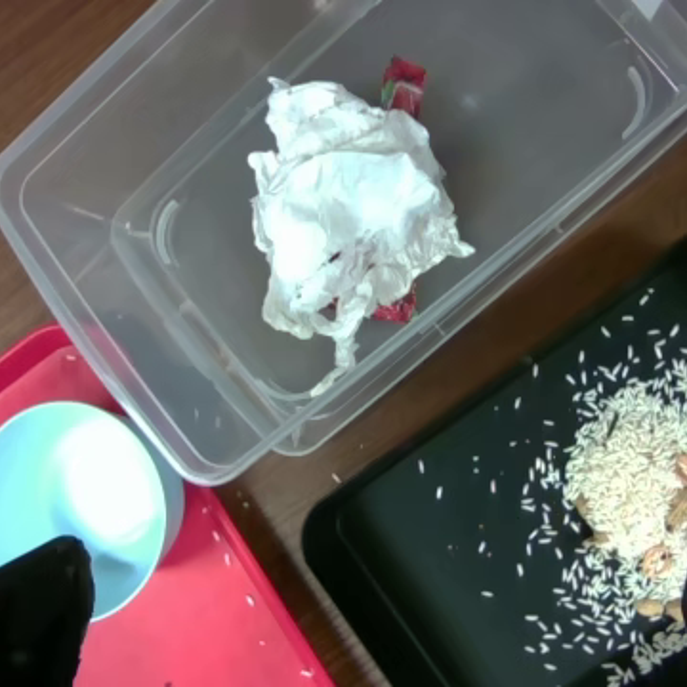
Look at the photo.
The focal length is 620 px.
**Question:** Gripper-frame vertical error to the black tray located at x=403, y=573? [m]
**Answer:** down: 0.193

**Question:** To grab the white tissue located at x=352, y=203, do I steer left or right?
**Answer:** left

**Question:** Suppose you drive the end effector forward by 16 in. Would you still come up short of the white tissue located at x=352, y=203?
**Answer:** No.

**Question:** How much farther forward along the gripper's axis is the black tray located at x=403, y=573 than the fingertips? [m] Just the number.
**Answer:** 0.192

